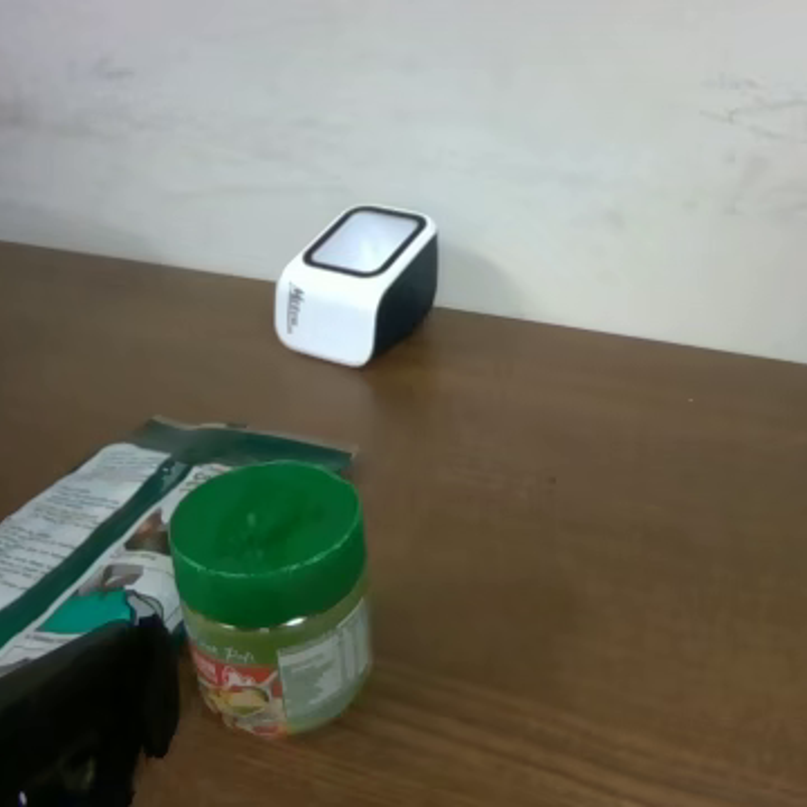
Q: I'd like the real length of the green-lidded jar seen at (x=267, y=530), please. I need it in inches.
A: Probably 3.9 in.
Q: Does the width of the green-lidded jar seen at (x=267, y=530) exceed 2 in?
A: yes
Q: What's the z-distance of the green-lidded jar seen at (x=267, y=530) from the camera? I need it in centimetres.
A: Its depth is about 25.1 cm.
